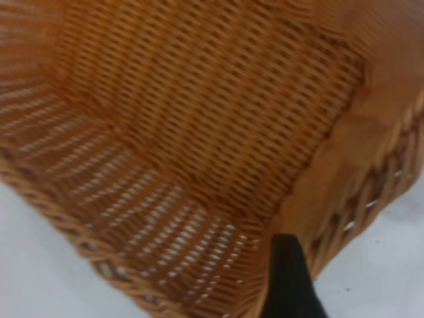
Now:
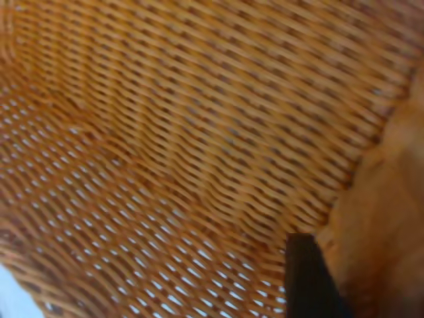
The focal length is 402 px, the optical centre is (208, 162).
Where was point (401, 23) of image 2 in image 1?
[345, 60]
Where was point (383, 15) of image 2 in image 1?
[334, 54]
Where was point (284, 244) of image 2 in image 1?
on the gripper
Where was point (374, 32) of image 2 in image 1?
[328, 65]
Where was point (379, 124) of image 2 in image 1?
[329, 125]
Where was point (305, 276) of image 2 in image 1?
on the gripper
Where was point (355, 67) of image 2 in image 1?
[315, 86]
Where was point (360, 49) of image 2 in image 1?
[319, 75]
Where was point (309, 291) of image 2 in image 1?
on the gripper
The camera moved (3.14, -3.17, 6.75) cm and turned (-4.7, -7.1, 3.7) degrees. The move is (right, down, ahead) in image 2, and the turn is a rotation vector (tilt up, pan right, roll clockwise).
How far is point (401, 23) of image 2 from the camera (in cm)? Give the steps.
Match in image 1: (345, 60)
Lens distortion: small
Without the rotation = (345, 60) rotated by (4.7, 7.1, -3.7) degrees = (399, 7)
Disparity in y = 7 − 23 = -16 px
Pixels from centre = 7 − 162 = -155 px
Depth = (focal length × move down − pixels from centre × move ahead) ÷ disparity = (402 × (-3.17) − (-155) × 6.75) ÷ (-16) = (-1274.34 − (-1046.25)) ÷ (-16) = -228.09 ÷ (-16) = 14.3 cm
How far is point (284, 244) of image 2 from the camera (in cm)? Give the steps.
Match in image 1: it moves with the camera, so can't triangulate
Estimated depth ≈ 11.4 cm
